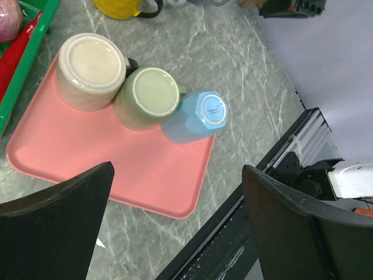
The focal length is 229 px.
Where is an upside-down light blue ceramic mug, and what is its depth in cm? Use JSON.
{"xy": [199, 118], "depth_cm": 33.3}
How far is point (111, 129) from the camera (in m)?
0.376
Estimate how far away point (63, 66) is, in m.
0.272
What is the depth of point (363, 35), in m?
0.506
